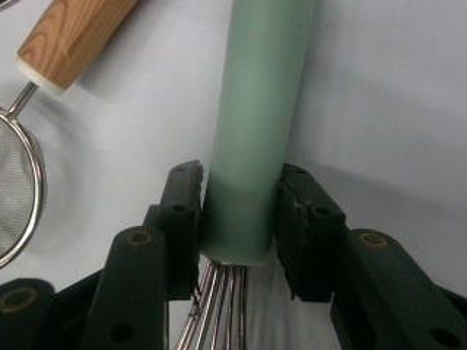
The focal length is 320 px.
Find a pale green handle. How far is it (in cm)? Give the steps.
Location: (253, 124)
Edges: (218, 123), (288, 134)
Apparent size = sqrt((288 - 218)**2 + (134 - 123)**2) = 71 px
True size ~ 1.9 cm
Depth = focal length * true size / apparent size = 320 * 1.9 / 71 = 8.6 cm
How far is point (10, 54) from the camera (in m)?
0.15
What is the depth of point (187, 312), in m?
0.10
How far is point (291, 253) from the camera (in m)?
0.08
